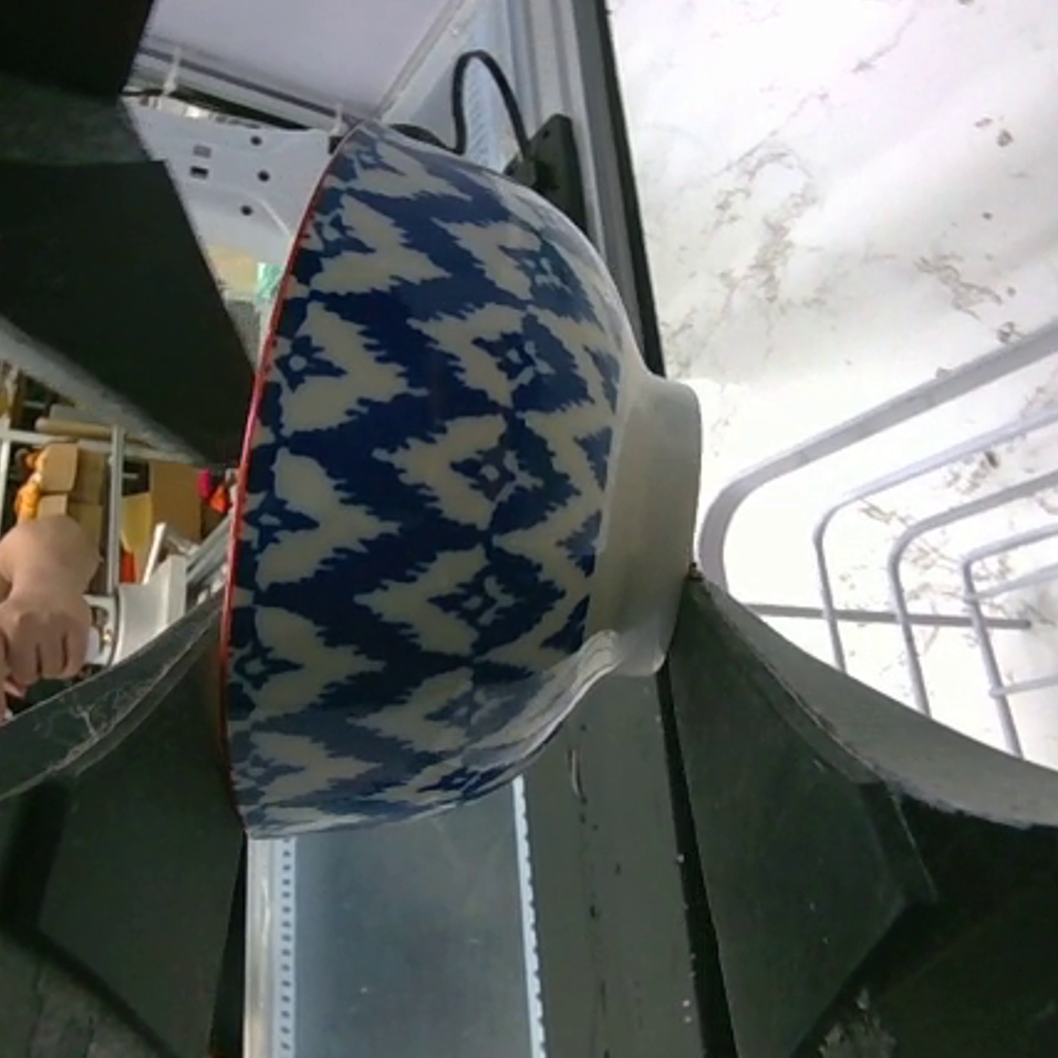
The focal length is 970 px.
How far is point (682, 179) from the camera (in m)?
0.49
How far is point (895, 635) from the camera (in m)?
0.35
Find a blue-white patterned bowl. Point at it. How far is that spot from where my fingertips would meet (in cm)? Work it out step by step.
Where the fingertips would meet: at (468, 601), depth ≈ 14.9 cm
Blue-white patterned bowl: at (472, 481), depth ≈ 11.5 cm
Ahead = object depth − fingertip depth = 11.5 − 14.9 = -3.4 cm
Right of the fingertips ≈ 0.1 cm
Down from the fingertips ≈ -1.9 cm
Straight-line distance = √(ahead² + right² + down²) = √((-3.4)² + 0.1² + (-1.9)²) = 3.9 cm
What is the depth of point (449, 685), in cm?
12.0
